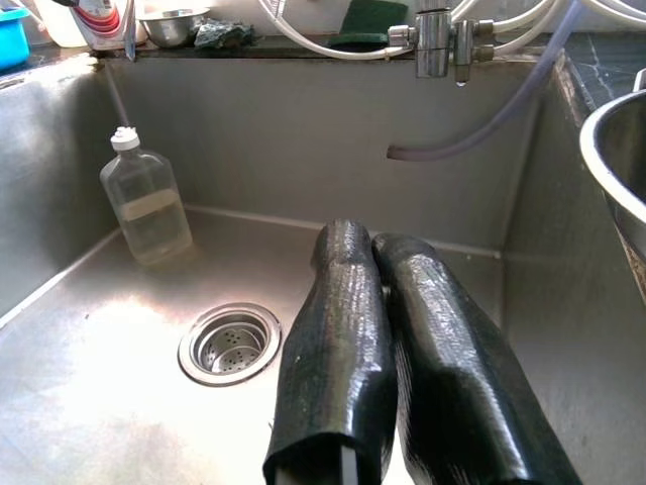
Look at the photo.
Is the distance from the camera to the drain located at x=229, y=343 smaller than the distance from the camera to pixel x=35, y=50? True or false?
True
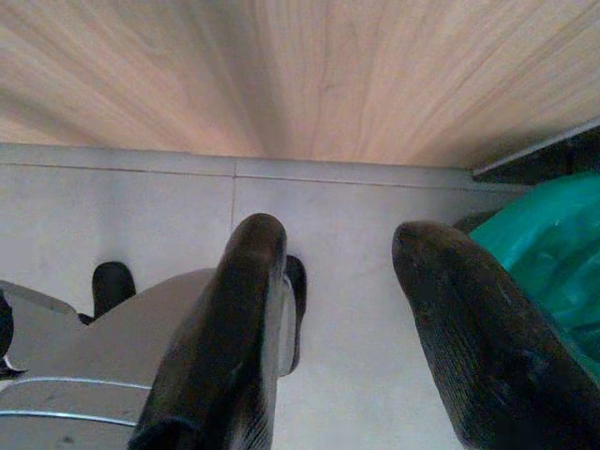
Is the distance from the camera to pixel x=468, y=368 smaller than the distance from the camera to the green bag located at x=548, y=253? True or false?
True
